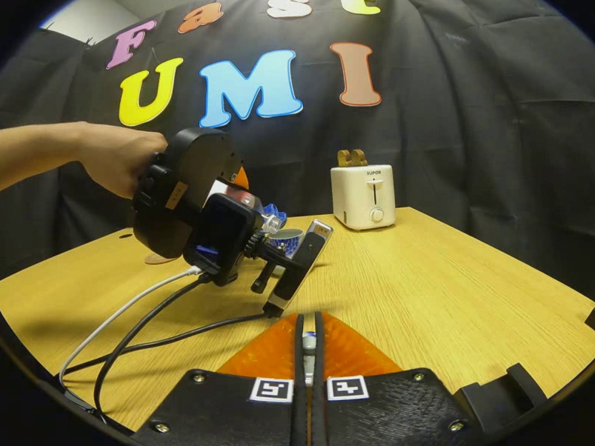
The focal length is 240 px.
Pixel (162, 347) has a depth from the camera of 19.0 cm.
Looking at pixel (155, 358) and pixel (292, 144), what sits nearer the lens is pixel (155, 358).
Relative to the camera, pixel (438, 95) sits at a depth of 58.6 cm.
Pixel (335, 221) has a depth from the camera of 66.8 cm.
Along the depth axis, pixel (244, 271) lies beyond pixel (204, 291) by 6.6 cm.
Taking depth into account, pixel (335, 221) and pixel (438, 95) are 61.1 cm apart.
